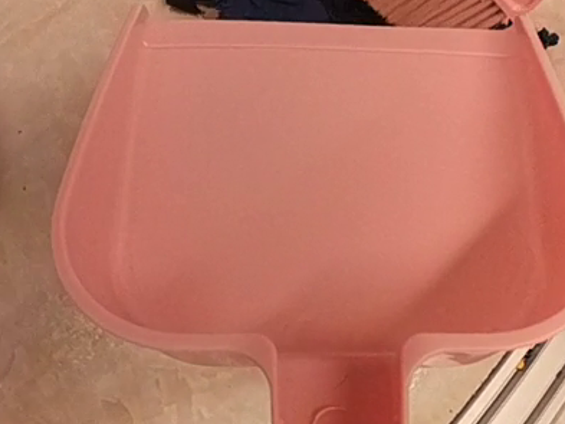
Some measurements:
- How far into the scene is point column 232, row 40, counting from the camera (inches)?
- 6.6 in or so.
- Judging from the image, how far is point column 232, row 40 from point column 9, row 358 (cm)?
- Best guess: 21.3 cm.
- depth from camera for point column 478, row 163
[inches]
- It's 5.7 in away.
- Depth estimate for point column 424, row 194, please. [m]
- 0.143 m or so.
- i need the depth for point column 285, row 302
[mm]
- 134 mm.
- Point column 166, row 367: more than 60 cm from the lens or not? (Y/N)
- N
